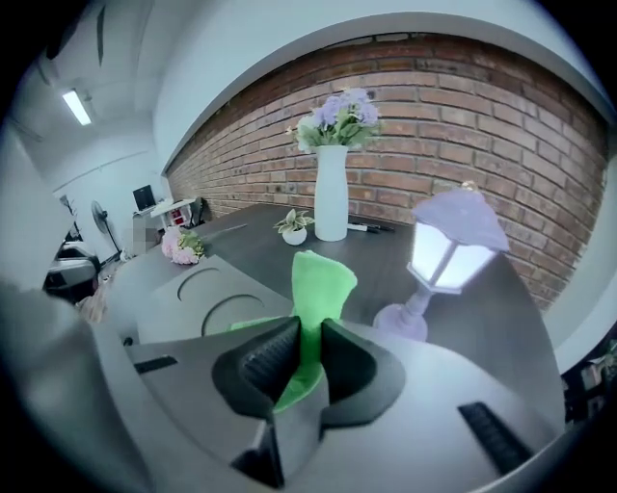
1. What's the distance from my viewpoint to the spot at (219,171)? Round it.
About 99 cm from the camera.
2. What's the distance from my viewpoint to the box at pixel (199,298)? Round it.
About 17 cm from the camera.
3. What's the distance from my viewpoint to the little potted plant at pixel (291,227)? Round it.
About 34 cm from the camera.
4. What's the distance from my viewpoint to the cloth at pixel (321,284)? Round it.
About 11 cm from the camera.
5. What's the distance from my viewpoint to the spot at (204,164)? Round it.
About 109 cm from the camera.
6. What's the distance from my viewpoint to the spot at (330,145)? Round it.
About 28 cm from the camera.
